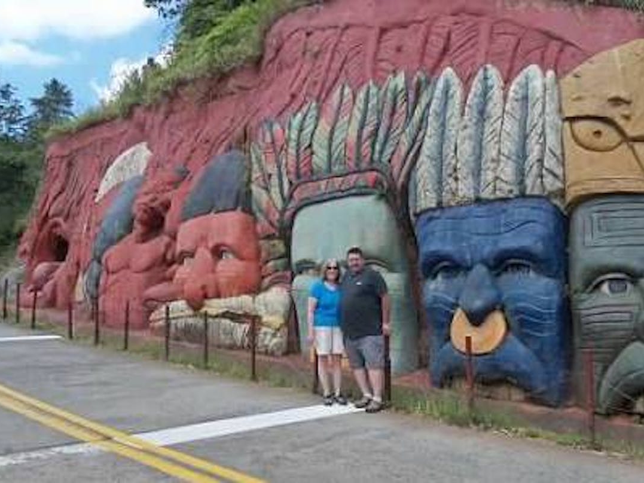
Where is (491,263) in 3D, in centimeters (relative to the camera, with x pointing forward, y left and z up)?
(960, -176, -23)

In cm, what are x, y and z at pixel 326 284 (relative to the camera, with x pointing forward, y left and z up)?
(998, -5, -46)

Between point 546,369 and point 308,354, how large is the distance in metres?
4.20

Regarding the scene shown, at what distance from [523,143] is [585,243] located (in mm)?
1461

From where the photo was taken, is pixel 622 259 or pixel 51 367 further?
pixel 51 367

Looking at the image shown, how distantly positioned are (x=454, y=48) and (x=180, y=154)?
28.3 ft

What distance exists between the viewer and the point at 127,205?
19847mm

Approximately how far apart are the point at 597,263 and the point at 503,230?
1241 millimetres

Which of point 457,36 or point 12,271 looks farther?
point 12,271

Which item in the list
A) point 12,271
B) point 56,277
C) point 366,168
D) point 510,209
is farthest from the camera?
point 12,271

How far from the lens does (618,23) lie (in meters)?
9.44

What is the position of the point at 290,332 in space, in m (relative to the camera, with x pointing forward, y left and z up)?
(13.19, 0.45, -1.29)

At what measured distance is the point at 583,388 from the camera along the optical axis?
879 cm

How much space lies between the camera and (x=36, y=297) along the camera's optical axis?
2392cm

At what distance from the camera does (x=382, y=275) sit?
442 inches

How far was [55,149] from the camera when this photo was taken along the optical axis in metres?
28.0

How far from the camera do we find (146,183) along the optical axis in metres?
19.0

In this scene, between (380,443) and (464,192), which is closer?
(380,443)

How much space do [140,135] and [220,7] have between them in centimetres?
832

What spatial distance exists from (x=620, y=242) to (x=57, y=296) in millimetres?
18370

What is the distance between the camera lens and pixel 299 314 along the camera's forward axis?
12578mm

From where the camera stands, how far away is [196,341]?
49.0 ft

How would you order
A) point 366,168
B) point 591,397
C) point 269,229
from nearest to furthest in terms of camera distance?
point 591,397 < point 366,168 < point 269,229
